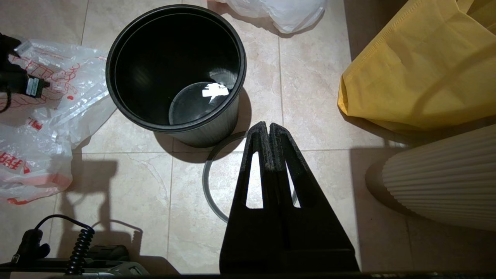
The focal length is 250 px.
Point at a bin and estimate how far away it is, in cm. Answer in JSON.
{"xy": [155, 58], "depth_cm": 55.9}
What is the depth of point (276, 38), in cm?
75.0
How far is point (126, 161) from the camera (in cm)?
67.5
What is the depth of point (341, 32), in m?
0.750
